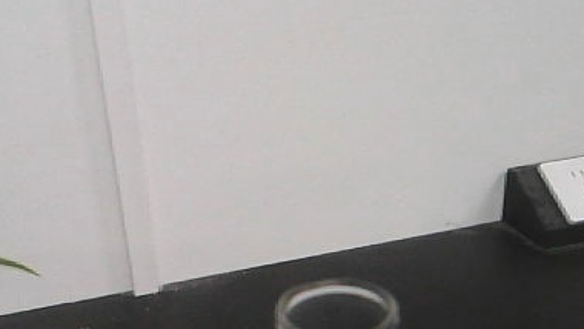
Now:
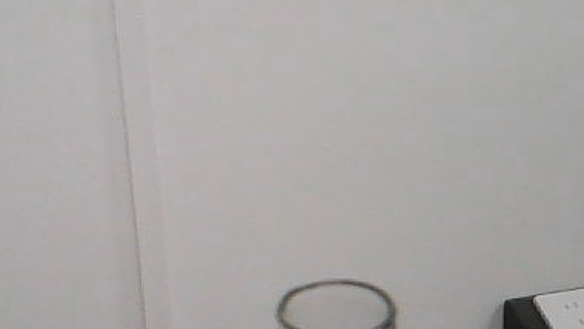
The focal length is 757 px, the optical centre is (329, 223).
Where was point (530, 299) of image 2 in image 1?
[535, 167]
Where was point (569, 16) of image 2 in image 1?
out of view
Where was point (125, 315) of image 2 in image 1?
[94, 183]
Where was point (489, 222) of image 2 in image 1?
[494, 82]
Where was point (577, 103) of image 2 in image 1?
out of view
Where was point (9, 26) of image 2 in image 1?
out of view
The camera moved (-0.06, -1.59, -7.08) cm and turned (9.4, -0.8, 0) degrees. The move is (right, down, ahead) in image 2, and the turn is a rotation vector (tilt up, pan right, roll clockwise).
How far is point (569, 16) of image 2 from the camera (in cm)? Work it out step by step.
Match in image 1: out of view, so can't triangulate
Estimated depth ~ 89.7 cm
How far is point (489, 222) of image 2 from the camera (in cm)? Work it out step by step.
Match in image 1: (494, 82)
Lens distortion: small
With the camera's turn undone = (494, 82) rotated by (-9.4, 0.8, 0) degrees = (502, 208)
Parallax in y = 208 - 222 = -14 px
Pixels from centre = 208 - 223 = -15 px
Depth = (focal length * move down - pixels from centre * move ahead) / parallax = (757 * (-1.59) - (-15) * (-7.08)) / (-14) = (-1203.63 - 106.2) / (-14) = -1309.83 / (-14) = 93.6 cm
